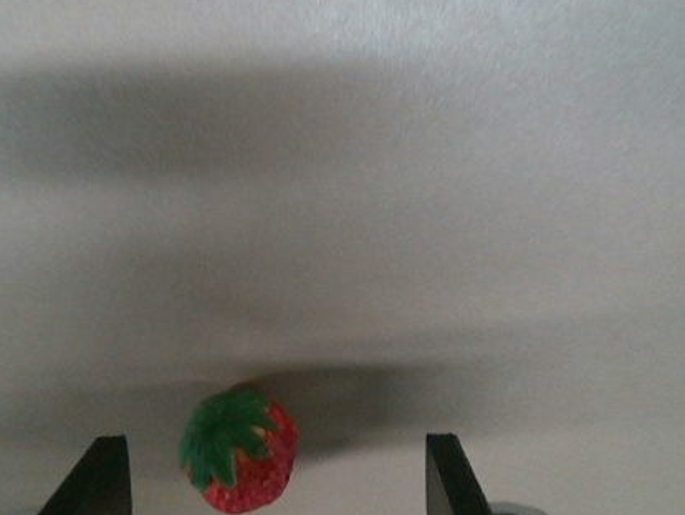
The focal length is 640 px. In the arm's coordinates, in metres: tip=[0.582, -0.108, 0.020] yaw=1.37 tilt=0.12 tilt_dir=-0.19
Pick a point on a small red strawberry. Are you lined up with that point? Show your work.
Small red strawberry: pixel (240, 439)
Going straight down, the gripper lands at: (279, 433)
Error right in the picture: about -0.011 m
Error up in the picture: about 0.002 m
Picture right, in the arm's axes = (cos(yaw), sin(yaw)) = (cos(1.37), sin(1.37)) = (0.199, 0.980)
Picture up, in the arm's axes = (-sin(yaw), cos(yaw)) = (-0.980, 0.199)
Move = error right * picture right + error up * picture up = -0.011 * (0.199, 0.980) + 0.002 * (-0.980, 0.199) = (-0.004, -0.010) m
New position = tip + move = (0.582, -0.108) + (-0.004, -0.010) = (0.578, -0.118) m
Distance to move = sqrt((-0.004)^2 + (-0.010)^2) = 0.011 m
Lined up (within 0.02 m)? 0.011 < 0.02, so yes
